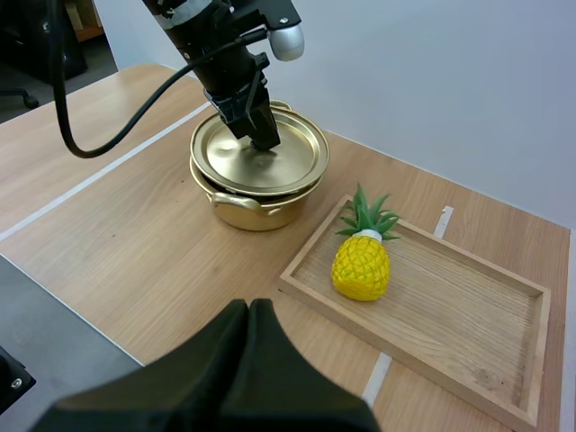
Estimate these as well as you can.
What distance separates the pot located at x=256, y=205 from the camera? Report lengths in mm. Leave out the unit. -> 370
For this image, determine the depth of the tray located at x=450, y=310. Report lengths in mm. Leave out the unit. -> 378
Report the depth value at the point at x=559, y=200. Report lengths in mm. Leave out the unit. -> 468
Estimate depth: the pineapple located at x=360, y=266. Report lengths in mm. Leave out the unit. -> 344
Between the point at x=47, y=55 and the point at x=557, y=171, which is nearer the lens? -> point at x=557, y=171
